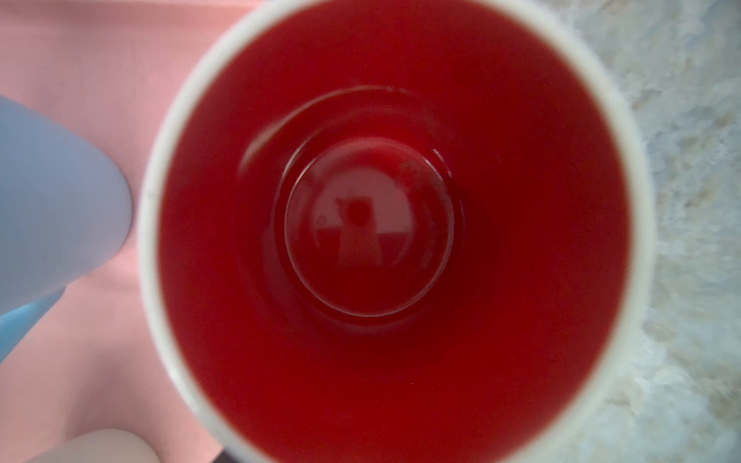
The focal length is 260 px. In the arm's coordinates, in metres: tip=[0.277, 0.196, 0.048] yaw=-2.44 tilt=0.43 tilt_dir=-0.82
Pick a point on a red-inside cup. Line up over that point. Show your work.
Red-inside cup: pixel (397, 220)
Where the gripper would land: (357, 336)
Offset right in the picture ≈ 0.018 m
Offset up in the picture ≈ 0.054 m
Picture right, in the arm's axes = (cos(yaw), sin(yaw)) = (cos(-2.44), sin(-2.44)) = (-0.764, -0.645)
Picture up, in the arm's axes = (-sin(yaw), cos(yaw)) = (0.645, -0.764)
Move = offset right × picture right + offset up × picture up = 0.018 × (-0.764, -0.645) + 0.054 × (0.645, -0.764) = (0.021, -0.053) m
New position = tip + move = (0.277, 0.196) + (0.021, -0.053) = (0.298, 0.143) m
Distance to move = √(0.021² + (-0.053)²) = 0.057 m
Lined up already (within 0.02 m)? 0.057 ≥ 0.02, so no
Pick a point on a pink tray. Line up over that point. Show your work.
Pink tray: pixel (96, 61)
Where the gripper would land: (357, 336)
Offset right in the picture ≈ -0.125 m
Offset up in the picture ≈ 0.125 m
Picture right, in the arm's axes = (cos(yaw), sin(yaw)) = (cos(-2.44), sin(-2.44)) = (-0.764, -0.645)
Picture up, in the arm's axes = (-sin(yaw), cos(yaw)) = (0.645, -0.764)
Move = offset right × picture right + offset up × picture up = -0.125 × (-0.764, -0.645) + 0.125 × (0.645, -0.764) = (0.176, -0.015) m
New position = tip + move = (0.277, 0.196) + (0.176, -0.015) = (0.453, 0.181) m
Distance to move = √(0.176² + (-0.015)²) = 0.177 m
Lined up already (within 0.02 m)? 0.177 ≥ 0.02, so no
